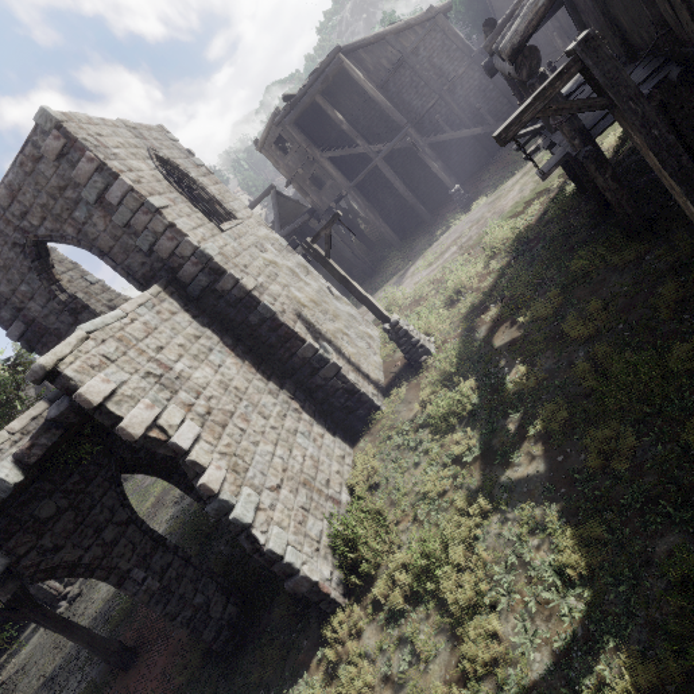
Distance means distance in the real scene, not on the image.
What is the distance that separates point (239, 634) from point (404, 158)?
2499 cm

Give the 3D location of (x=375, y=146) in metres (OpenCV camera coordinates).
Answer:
(1.62, -11.49, 24.02)

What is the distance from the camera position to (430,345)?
13670 mm

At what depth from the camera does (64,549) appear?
862 cm

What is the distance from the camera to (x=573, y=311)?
9.44 meters

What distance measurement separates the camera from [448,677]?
6351 millimetres

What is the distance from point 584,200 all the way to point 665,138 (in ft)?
29.7

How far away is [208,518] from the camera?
15573mm

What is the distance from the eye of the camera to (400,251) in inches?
1037

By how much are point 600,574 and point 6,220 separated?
14643 mm

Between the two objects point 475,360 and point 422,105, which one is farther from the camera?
point 422,105

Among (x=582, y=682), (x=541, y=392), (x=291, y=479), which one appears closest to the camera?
(x=582, y=682)

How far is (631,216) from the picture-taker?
9.45m

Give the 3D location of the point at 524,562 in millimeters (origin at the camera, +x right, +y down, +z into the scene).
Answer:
(2681, 3224, 6612)

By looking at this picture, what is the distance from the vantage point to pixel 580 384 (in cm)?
813

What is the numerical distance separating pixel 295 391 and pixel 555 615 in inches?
320

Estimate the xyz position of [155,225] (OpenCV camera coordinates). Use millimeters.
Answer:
(-4854, -3107, 10889)

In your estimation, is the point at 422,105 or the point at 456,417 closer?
the point at 456,417

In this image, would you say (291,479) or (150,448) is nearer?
(150,448)

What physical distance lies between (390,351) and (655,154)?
10.9m

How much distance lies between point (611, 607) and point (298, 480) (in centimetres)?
624

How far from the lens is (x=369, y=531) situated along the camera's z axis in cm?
884

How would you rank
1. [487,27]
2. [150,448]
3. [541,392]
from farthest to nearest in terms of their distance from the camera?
[487,27]
[541,392]
[150,448]
